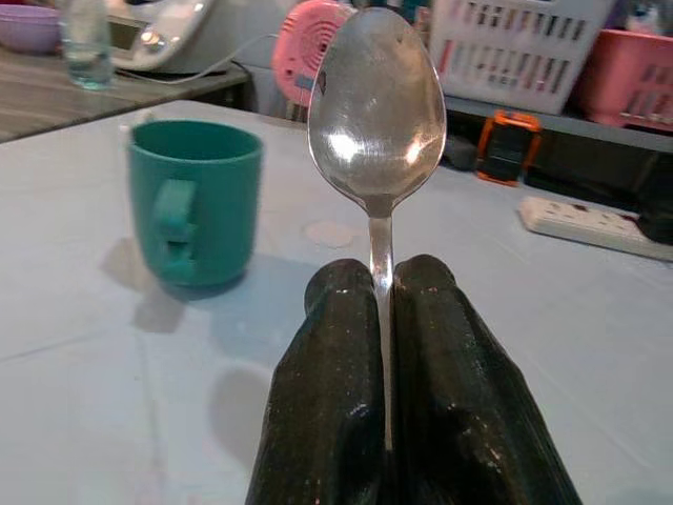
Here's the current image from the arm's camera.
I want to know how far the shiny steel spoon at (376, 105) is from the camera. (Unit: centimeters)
12.4 centimeters
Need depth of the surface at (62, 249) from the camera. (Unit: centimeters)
29.6 centimeters
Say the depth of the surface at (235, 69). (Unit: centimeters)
100.6 centimeters
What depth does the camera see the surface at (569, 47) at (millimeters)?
592 millimeters
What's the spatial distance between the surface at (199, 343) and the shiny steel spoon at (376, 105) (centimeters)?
17.4 centimeters
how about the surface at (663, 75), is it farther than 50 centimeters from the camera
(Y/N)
Y
